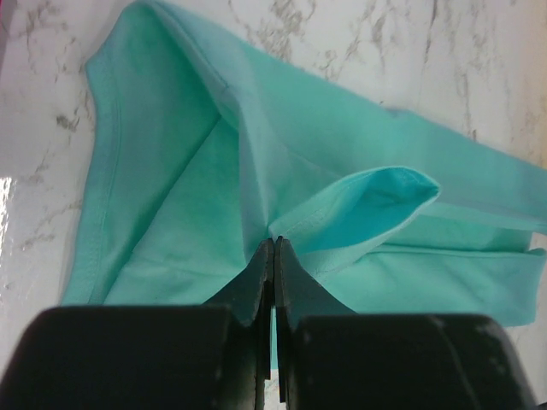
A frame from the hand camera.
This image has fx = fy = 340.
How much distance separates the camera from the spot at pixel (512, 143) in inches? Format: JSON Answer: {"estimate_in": 17.8}
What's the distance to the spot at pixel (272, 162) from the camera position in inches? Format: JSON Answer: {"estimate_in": 9.7}
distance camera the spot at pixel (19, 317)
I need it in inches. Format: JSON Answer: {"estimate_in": 7.2}
